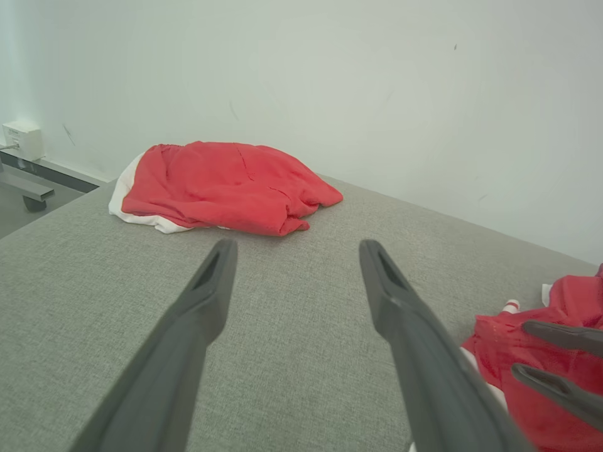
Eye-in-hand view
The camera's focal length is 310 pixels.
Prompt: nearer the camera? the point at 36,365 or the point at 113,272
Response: The point at 36,365 is closer to the camera.

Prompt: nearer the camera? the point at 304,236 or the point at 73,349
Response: The point at 73,349 is closer to the camera.

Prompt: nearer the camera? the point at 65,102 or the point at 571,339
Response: The point at 571,339 is closer to the camera.

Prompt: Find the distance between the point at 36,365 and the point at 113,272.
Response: I'd say 8.3 centimetres.

